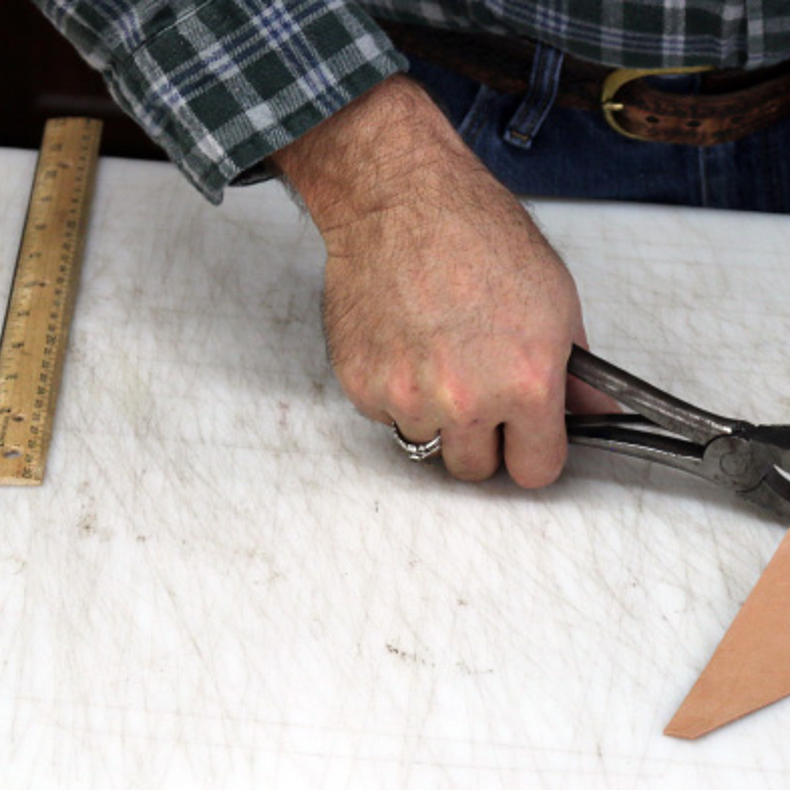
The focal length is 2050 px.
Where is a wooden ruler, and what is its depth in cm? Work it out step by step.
Position in the image: (39, 308)
Opposite edges: (7, 481), (75, 119)
Apparent size = √((75 - 7)² + (481 - 119)²) = 368 px
True size ≈ 16.5 cm
Distance = focal length · true size / apparent size = 2050 · 16.5 / 368 = 91.9 cm
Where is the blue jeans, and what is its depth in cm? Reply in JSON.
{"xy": [724, 175], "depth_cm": 106.8}
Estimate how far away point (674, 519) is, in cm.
85.5
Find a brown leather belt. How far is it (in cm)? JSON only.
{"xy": [626, 87], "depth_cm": 102.8}
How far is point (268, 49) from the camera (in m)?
0.874
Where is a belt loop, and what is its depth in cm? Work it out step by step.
Position in the image: (535, 97)
Opposite edges: (517, 147), (553, 49)
Apparent size = √((553 - 517)² + (147 - 49)²) = 104 px
True size ≈ 5.3 cm
Distance = focal length · true size / apparent size = 2050 · 5.3 / 104 = 104.5 cm
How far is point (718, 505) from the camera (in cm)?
86.2
